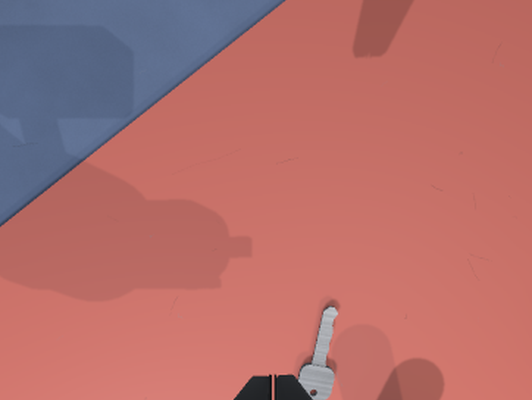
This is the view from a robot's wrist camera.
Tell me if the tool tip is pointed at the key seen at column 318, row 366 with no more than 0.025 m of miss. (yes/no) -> No.
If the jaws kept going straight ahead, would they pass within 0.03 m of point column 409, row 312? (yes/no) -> No.
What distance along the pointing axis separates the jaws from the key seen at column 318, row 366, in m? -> 0.082 m.
